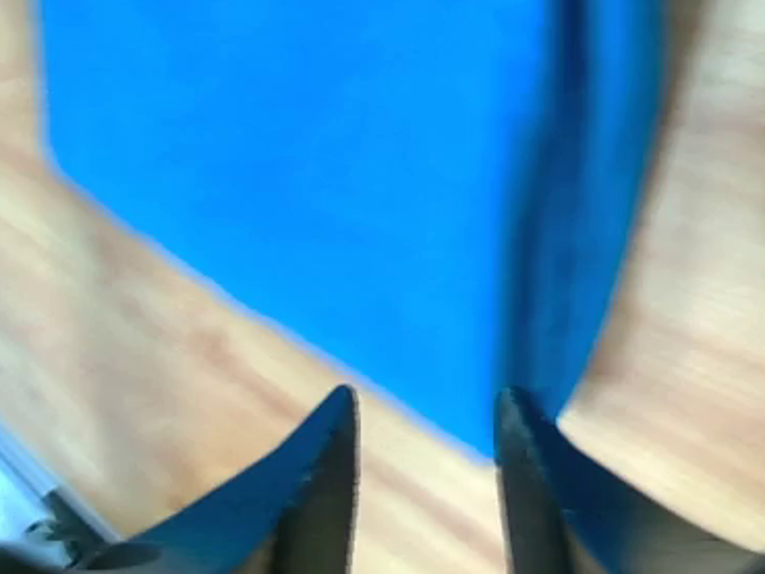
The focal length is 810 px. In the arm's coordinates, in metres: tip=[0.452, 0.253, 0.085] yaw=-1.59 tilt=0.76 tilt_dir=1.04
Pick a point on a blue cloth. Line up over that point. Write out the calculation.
Blue cloth: pixel (353, 59)
Spot straight below the gripper: (587, 283)
Error right in the picture ≈ -0.064 m
Error up in the picture ≈ 0.043 m
Picture right, in the arm's axes = (cos(yaw), sin(yaw)) = (cos(-1.59), sin(-1.59)) = (-0.019, -1.000)
Picture up, in the arm's axes = (-sin(yaw), cos(yaw)) = (1.000, -0.019)
Move = error right · picture right + error up · picture up = -0.064 · (-0.019, -1.000) + 0.043 · (1.000, -0.019) = (0.044, 0.063) m
Target = tip + move = (0.452, 0.253) + (0.044, 0.063) = (0.496, 0.316) m
Distance to move = √(0.044² + 0.063²) = 0.077 m
Lined up before moving (within 0.02 m)? 0.077 ≥ 0.02, so no
